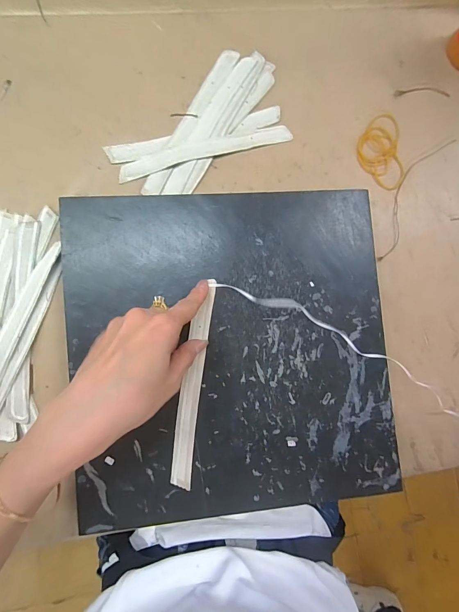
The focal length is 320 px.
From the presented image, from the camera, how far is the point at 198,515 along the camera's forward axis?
0.29m

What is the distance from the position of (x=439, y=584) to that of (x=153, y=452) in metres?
1.34

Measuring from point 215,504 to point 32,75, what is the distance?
0.46 meters

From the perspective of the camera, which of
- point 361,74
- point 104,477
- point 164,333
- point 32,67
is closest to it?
point 164,333

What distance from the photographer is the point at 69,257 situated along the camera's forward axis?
0.30 m

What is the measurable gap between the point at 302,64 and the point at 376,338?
0.31 meters

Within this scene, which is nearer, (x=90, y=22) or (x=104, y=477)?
(x=104, y=477)

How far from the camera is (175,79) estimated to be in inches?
13.33

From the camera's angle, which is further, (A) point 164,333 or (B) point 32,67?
(B) point 32,67

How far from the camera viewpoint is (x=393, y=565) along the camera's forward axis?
3.434 ft

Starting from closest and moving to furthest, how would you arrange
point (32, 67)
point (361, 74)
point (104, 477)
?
point (104, 477)
point (32, 67)
point (361, 74)

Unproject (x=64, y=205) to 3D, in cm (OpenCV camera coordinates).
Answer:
(-15.4, -9.5, 29.9)

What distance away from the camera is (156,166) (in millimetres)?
326

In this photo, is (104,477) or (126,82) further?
(126,82)

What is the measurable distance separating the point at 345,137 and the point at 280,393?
0.951ft

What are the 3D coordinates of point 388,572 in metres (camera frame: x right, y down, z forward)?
(0.518, 0.868, 1.038)

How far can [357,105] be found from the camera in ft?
1.19

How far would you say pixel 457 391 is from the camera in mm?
350

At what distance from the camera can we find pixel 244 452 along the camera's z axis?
11.90 inches

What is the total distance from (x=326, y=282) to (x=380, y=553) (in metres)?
1.17

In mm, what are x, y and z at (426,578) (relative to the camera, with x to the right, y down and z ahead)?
(649, 901, 1054)

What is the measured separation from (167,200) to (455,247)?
0.33 m

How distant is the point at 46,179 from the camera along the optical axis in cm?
32.2
